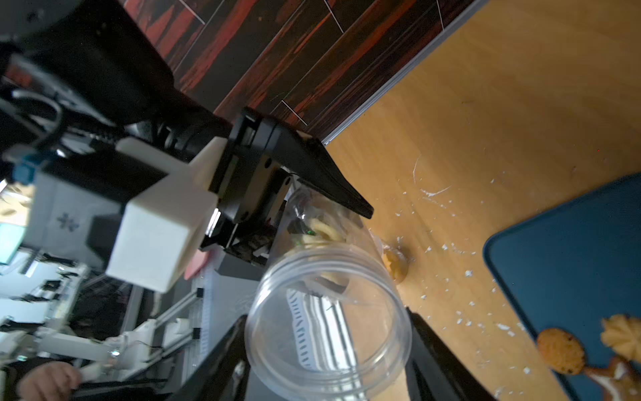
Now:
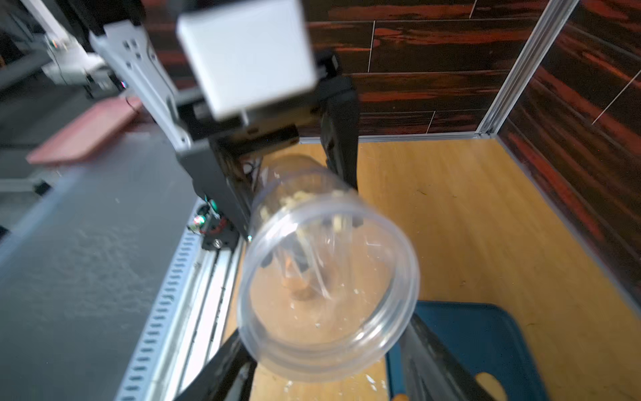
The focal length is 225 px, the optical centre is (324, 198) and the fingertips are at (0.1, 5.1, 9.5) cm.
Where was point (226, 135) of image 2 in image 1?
[234, 232]
